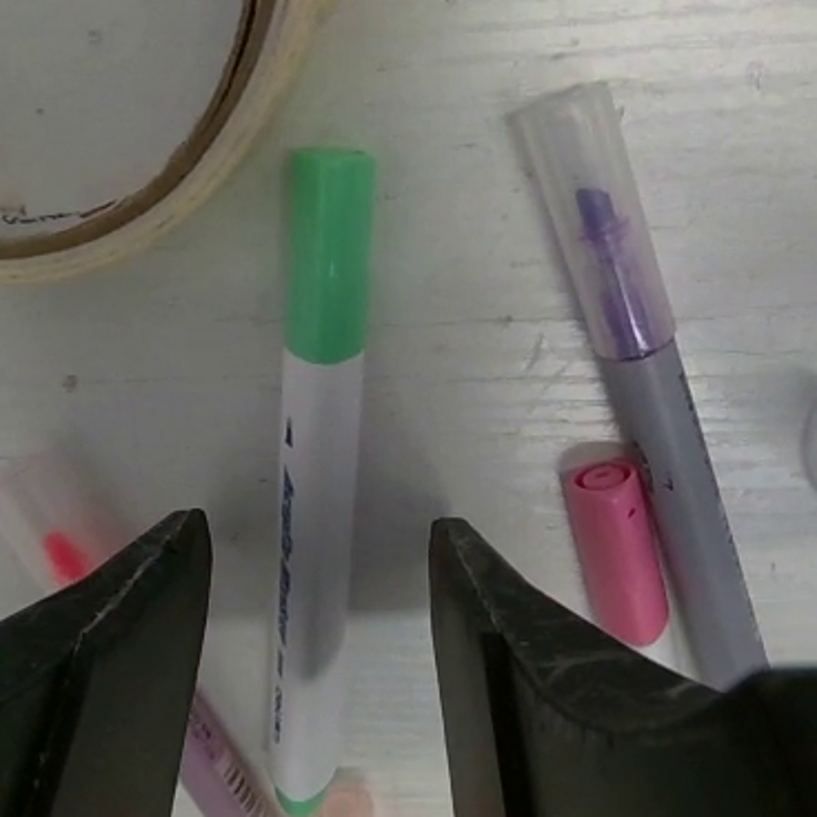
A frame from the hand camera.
[request] What's the biggest dimension of the green cap at 331,178 (cm)? Return JSON.
[reply] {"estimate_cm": 3.1}
[request] need width of the green cap at 331,178
Measure in cm. Return JSON.
[reply] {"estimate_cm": 1.2}
